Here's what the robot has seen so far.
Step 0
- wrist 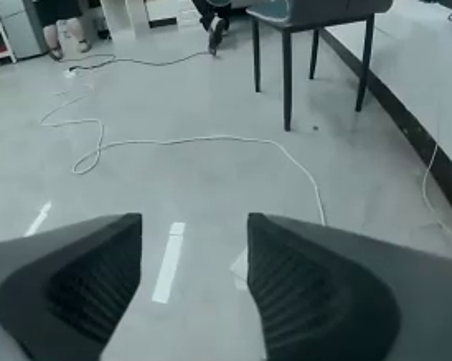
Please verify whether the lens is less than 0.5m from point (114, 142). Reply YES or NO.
NO
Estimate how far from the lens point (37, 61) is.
2.32m
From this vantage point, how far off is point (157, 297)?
0.57m
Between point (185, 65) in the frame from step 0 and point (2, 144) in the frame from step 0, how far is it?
1.26m
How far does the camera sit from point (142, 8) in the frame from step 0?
2.41m
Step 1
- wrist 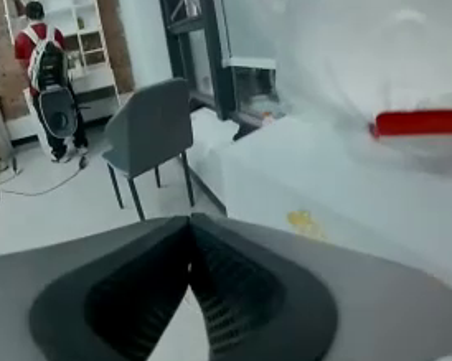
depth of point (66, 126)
1.95m
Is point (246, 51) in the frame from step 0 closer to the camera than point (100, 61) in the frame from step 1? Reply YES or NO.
YES
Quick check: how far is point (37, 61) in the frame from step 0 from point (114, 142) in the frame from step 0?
2.61m
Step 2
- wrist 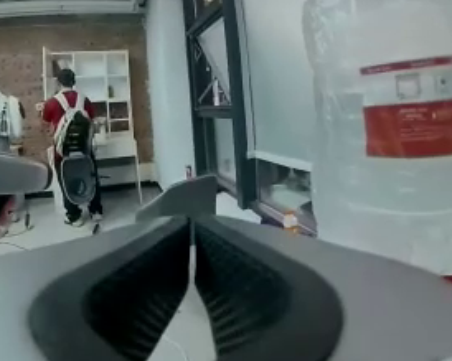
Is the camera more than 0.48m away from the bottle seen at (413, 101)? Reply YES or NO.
NO
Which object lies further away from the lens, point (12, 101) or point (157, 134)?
Point (157, 134)
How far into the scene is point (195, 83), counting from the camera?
2.31m
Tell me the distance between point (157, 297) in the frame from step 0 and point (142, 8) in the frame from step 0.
3.08m
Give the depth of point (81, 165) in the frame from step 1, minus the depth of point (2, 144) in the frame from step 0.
1.05m
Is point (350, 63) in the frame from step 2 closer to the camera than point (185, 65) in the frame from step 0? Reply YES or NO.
YES
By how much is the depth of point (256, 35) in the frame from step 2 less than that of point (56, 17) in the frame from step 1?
0.66m
